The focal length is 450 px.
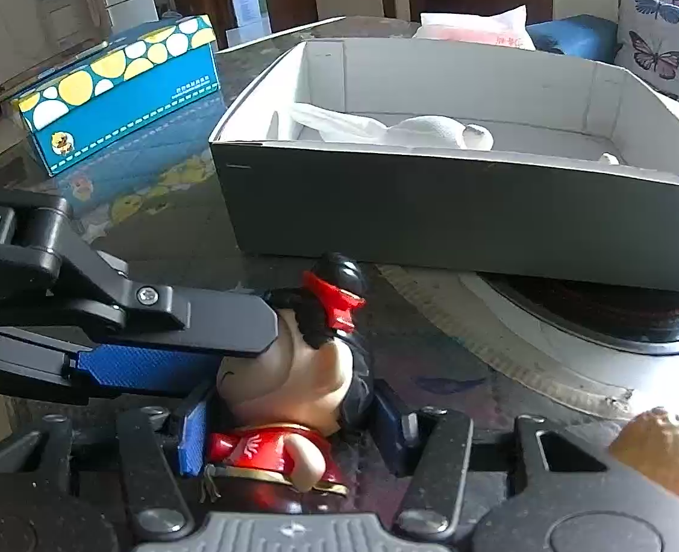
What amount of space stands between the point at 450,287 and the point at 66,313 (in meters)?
0.176

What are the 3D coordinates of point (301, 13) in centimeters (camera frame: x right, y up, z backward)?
(-22.1, 181.4, -271.0)

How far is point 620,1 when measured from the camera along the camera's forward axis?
1.145 metres

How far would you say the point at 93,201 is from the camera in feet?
1.044

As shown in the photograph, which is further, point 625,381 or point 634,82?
point 634,82

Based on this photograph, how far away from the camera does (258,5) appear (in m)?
3.734

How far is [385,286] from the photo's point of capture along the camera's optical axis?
22.5 cm

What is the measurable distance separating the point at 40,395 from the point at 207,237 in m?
0.147

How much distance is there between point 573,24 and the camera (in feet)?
4.013

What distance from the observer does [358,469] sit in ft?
0.512

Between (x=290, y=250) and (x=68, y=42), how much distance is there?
459.2 centimetres

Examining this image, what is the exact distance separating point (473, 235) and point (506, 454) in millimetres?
138

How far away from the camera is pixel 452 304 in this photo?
0.702ft

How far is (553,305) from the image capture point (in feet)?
0.686

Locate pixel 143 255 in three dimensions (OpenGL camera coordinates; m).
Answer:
(-0.122, 0.013, -0.260)

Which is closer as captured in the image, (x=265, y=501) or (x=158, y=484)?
(x=158, y=484)

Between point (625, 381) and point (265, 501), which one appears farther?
point (625, 381)
